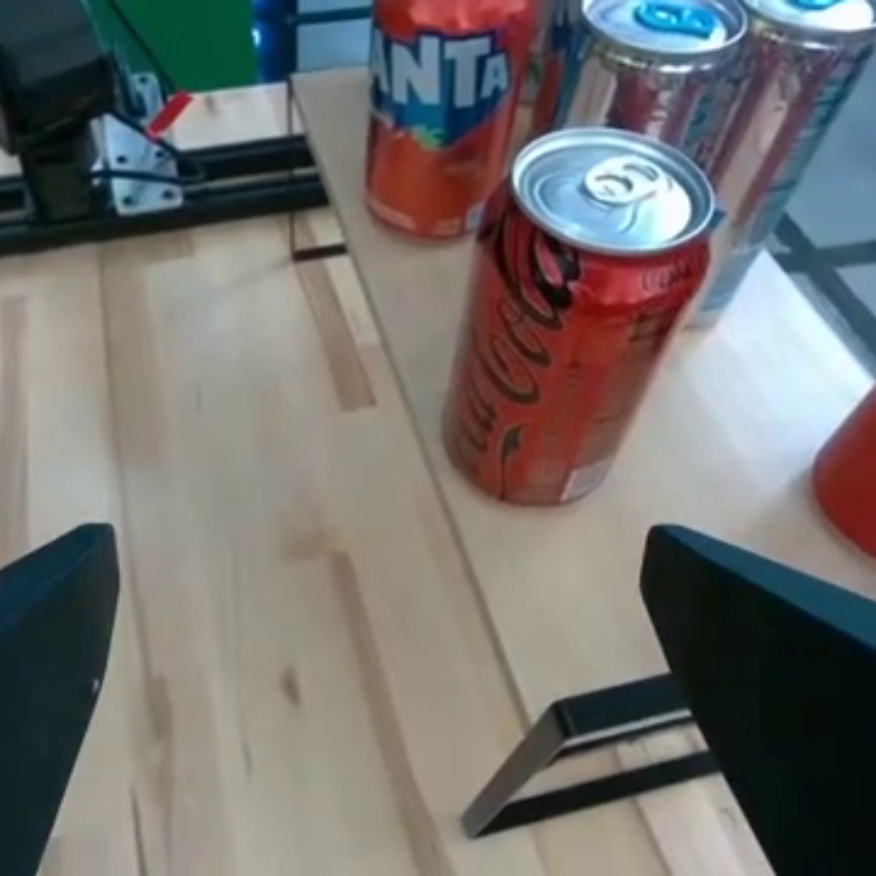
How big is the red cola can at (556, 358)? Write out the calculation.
Physical size: about 12.7 cm
Edges: (509, 502), (631, 135)
Size in the image = sqrt((631 - 509)^2 + (502 - 135)^2) = 387 px
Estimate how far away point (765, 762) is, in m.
0.083
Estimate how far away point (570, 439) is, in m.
0.253
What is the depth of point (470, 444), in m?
0.279
